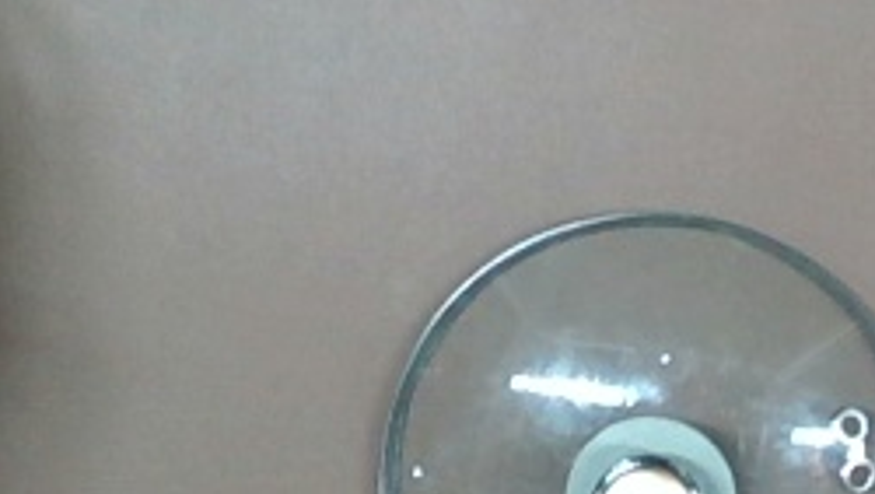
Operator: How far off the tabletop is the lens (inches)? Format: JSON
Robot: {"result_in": 23.3}
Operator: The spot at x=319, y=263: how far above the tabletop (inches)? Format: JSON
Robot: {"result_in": 0.0}
